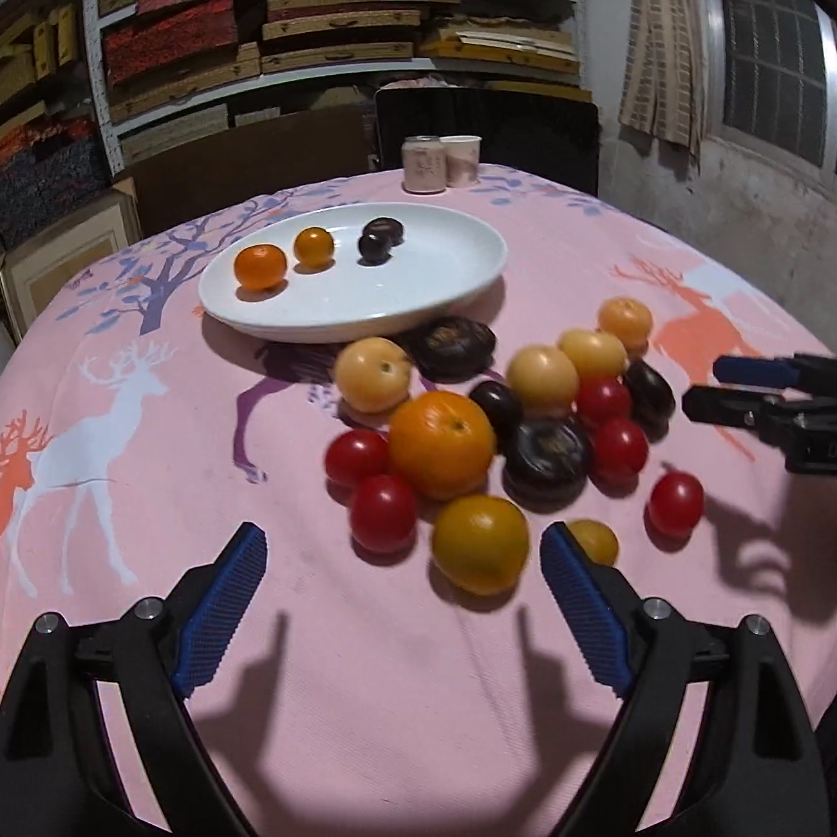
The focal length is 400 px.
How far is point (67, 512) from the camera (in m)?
0.170
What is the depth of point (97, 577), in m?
0.145
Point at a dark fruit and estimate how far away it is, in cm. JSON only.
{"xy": [549, 451], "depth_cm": 16.8}
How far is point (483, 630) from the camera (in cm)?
13.5
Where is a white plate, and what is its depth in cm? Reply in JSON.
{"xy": [449, 257], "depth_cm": 33.8}
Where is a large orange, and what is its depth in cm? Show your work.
Pixel: (442, 443)
Opposite edges: (391, 461), (492, 428)
Size in pixels = √((492 − 391)² + (461 − 428)²) = 106 px
Real size ≈ 4.5 cm
Distance from the camera = focal length × real size ÷ size in pixels = 400 × 4.5 ÷ 106 = 17.0 cm
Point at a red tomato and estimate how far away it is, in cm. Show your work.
Pixel: (384, 501)
Opposite edges: (378, 553), (388, 475)
Size in pixels = √((388 − 378)² + (553 − 475)²) = 79 px
Real size ≈ 3.2 cm
Distance from the camera = focal length × real size ÷ size in pixels = 400 × 3.2 ÷ 79 = 16.2 cm
